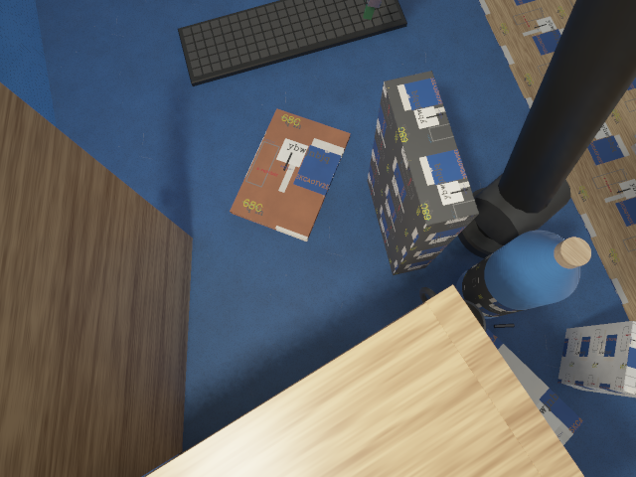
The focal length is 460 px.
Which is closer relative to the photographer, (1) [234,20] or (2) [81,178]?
(2) [81,178]

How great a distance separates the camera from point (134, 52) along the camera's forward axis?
91.1cm

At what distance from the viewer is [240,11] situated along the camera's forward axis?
90.8 centimetres

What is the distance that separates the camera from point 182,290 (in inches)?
29.28

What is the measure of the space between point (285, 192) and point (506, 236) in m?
0.370

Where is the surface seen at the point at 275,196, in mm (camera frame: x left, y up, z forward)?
(75, 75, 809)

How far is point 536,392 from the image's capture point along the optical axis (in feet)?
2.319

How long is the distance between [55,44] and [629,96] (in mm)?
1949

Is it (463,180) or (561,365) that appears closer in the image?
(463,180)

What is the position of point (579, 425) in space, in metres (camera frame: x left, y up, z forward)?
(-0.397, -0.284, 0.692)

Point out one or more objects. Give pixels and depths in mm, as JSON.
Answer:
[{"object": "keyboard", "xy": [279, 34], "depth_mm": 887}, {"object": "box", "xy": [600, 359], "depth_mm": 623}, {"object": "book", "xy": [290, 174], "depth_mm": 818}]

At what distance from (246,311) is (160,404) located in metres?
0.200

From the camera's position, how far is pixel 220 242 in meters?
0.805

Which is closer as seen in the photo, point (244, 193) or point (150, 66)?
point (244, 193)

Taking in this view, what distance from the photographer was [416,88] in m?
0.518

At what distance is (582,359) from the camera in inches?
26.32

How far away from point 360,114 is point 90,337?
600mm

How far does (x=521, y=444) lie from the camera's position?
0.220 m
